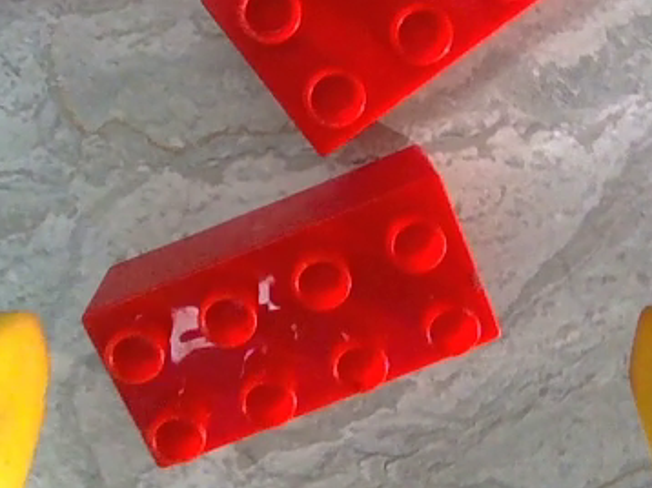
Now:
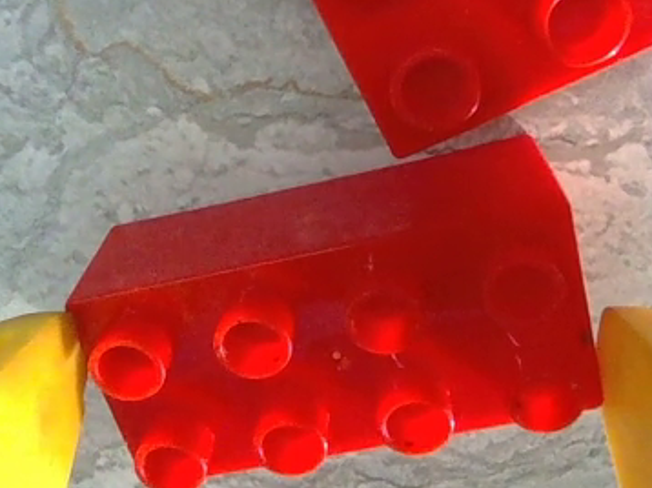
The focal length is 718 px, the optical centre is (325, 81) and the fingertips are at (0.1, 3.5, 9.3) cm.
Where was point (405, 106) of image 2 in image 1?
[316, 114]
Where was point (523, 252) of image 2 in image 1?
[411, 217]
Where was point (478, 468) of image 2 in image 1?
[454, 426]
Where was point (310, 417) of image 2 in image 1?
[279, 377]
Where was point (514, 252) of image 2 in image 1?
[405, 218]
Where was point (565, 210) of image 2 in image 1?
[437, 180]
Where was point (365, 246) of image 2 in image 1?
[301, 232]
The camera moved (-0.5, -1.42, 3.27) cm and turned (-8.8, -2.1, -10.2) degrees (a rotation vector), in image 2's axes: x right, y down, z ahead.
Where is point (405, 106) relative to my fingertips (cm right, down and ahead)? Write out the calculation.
In image 1: (316, 114)
Lens distortion: small
With the camera's turn undone = (316, 114) rotated by (8.8, 2.1, 10.2) degrees = (346, 4)
Parallax in y = 4 - 106 = -102 px
Pixels from centre = 4 - 81 = -77 px
Depth = (focal length * move down - pixels from centre * move ahead) / parallax = (718 * (-1.42) - (-77) * 3.27) / (-102) = (-1019.56 - (-251.79)) / (-102) = -767.77 / (-102) = 7.5 cm
Right of the camera = (x - centre x) * depth / focal length = (405 - 325) * 7.5 / 718 = 0.8 cm
Down from the camera = (y - centre y) * depth / focal length = (106 - 81) * 7.5 / 718 = 0.3 cm
Offset = (right, down, depth) - fingertips = (0.8, 0.3, 7.5) - (0.1, 3.5, 9.3) = (0.7, -3.2, -1.8) cm
Between the fingers? no
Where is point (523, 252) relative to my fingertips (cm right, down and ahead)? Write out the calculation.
In image 1: (411, 217)
Lens distortion: small
With the camera's turn undone = (411, 217) rotated by (8.8, 2.1, 10.2) degrees = (420, 121)
Parallax in y = 121 - 252 = -131 px
Pixels from centre = 121 - 81 = 40 px
Depth = (focal length * move down - pixels from centre * move ahead) / parallax = (718 * (-1.42) - 40 * 3.27) / (-131) = (-1019.56 - 130.8) / (-131) = -1150.36 / (-131) = 8.8 cm
Right of the camera = (x - centre x) * depth / focal length = (523 - 325) * 8.8 / 718 = 2.4 cm
Down from the camera = (y - centre y) * depth / focal length = (252 - 81) * 8.8 / 718 = 2.1 cm
Offset = (right, down, depth) - fingertips = (2.4, 2.1, 8.8) - (0.1, 3.5, 9.3) = (2.3, -1.4, -0.5) cm
Between the fingers? maybe
